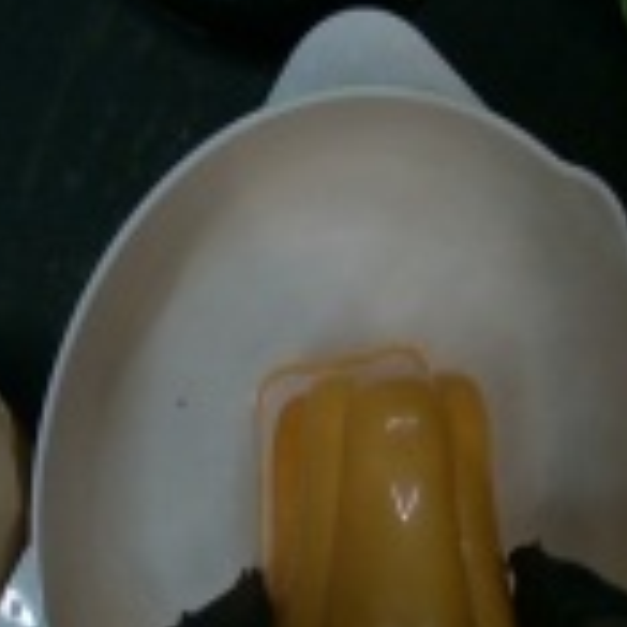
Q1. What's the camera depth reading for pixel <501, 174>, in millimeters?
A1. 155 mm

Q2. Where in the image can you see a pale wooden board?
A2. I don't see any pale wooden board in this image.

